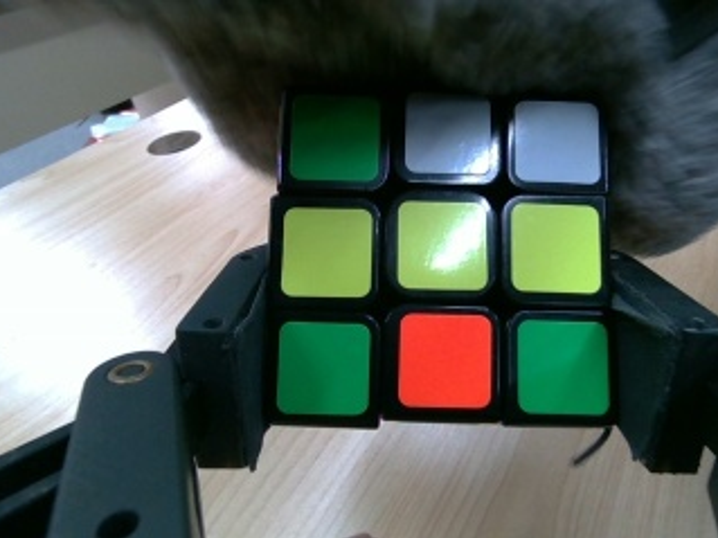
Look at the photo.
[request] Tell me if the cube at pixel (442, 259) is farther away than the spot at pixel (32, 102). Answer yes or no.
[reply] No.
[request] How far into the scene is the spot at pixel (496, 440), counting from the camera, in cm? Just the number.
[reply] 18.7
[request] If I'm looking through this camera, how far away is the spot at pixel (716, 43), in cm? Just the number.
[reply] 9.0
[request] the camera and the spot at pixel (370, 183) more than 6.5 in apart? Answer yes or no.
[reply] No.
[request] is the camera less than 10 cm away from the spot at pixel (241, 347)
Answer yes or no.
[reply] Yes.
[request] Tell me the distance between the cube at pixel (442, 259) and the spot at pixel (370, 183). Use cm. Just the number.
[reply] 1.8
